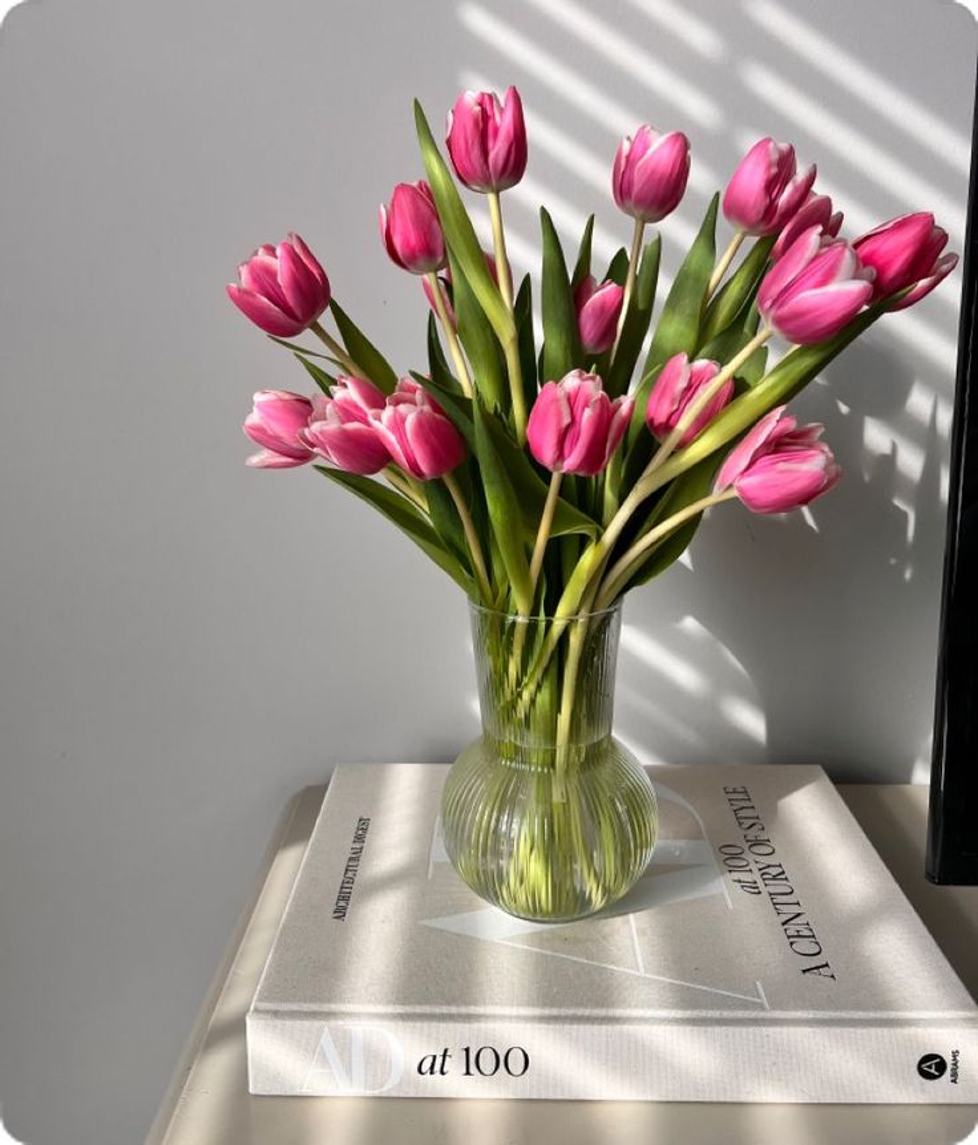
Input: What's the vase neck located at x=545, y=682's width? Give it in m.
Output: 0.081 meters
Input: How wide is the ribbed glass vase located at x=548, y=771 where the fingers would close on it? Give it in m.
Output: 0.108 meters
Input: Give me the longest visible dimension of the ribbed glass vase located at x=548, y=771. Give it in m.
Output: 0.167 meters
